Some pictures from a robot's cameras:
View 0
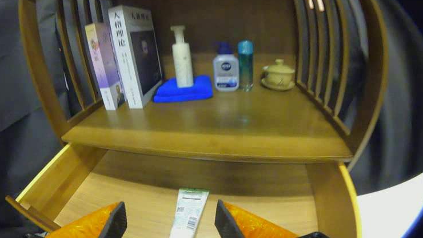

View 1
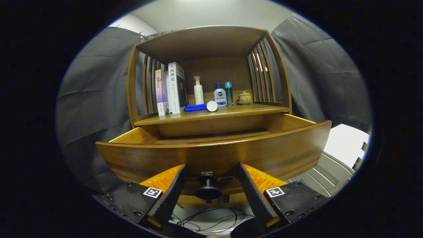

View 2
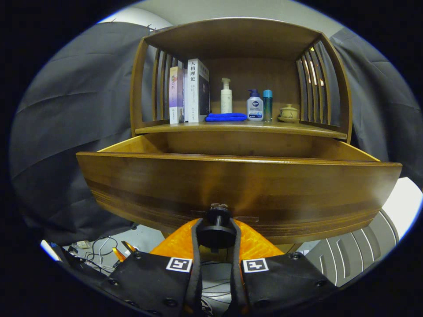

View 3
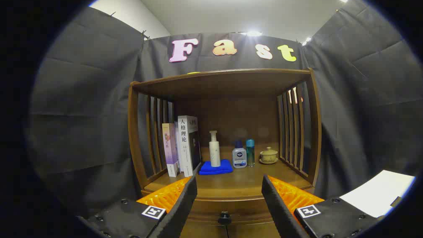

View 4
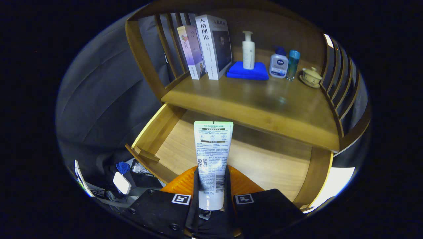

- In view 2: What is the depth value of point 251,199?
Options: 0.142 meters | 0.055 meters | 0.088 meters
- 0.142 meters
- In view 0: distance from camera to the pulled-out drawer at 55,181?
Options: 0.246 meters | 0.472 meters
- 0.246 meters
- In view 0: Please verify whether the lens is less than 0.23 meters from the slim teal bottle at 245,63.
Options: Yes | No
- No
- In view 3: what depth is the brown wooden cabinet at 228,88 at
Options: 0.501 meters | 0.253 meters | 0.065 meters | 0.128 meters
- 0.501 meters
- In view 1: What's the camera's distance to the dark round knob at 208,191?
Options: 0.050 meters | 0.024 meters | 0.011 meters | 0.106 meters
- 0.106 meters
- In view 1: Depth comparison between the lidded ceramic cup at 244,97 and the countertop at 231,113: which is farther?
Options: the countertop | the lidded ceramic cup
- the lidded ceramic cup
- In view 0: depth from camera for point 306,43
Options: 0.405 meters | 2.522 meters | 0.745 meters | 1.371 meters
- 0.405 meters
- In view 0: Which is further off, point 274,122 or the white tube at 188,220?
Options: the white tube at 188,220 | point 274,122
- point 274,122
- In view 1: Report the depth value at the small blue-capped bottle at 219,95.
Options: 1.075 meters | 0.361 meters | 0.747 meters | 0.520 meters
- 0.520 meters
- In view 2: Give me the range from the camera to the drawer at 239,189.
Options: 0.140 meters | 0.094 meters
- 0.140 meters
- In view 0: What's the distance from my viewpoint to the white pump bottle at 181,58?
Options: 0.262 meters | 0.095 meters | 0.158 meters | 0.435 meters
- 0.435 meters
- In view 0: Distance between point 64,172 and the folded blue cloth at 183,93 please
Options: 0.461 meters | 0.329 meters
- 0.329 meters
